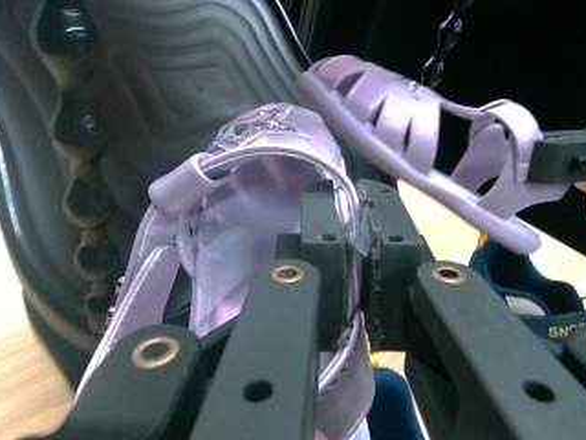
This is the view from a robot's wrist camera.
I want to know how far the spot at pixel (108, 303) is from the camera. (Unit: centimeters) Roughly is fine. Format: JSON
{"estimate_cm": 18}
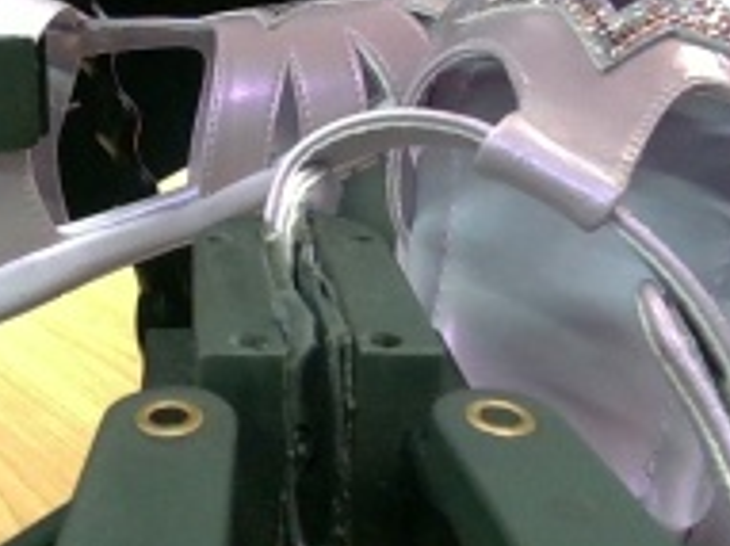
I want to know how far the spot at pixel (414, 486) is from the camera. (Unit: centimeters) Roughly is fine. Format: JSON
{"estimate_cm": 8}
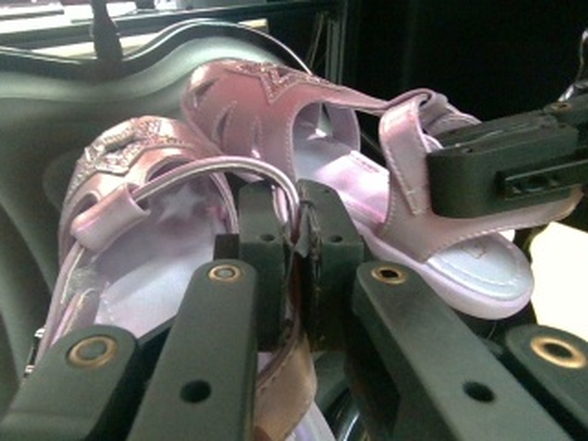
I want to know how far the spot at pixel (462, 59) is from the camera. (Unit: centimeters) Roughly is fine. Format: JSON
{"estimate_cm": 134}
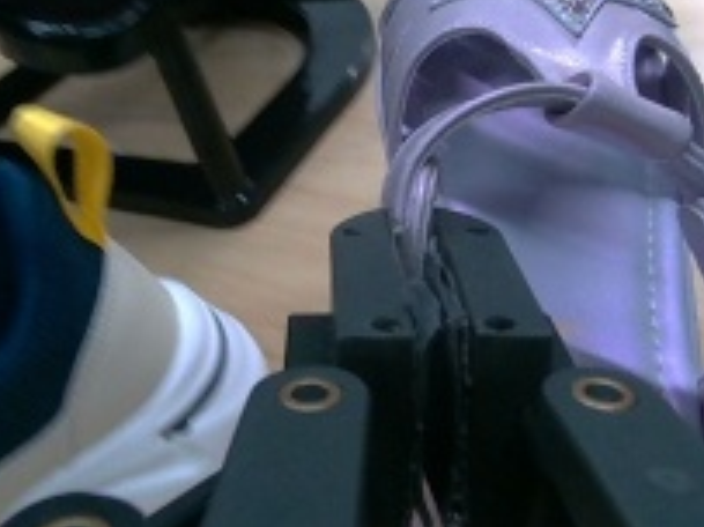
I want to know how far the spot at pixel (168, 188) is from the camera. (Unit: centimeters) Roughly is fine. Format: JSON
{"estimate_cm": 35}
